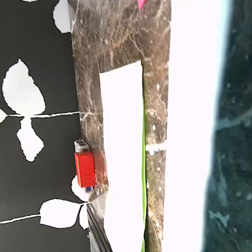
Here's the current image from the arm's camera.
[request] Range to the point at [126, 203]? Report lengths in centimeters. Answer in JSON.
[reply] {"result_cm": 28}
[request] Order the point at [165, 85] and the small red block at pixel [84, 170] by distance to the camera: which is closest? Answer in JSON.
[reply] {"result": "point at [165, 85]"}
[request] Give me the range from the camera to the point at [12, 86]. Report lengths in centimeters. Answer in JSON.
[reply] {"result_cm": 59}
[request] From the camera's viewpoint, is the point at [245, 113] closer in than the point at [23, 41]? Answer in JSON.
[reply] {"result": true}
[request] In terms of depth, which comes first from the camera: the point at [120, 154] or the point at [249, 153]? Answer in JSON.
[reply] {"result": "point at [249, 153]"}
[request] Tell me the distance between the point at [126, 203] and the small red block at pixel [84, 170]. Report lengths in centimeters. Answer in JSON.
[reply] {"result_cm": 21}
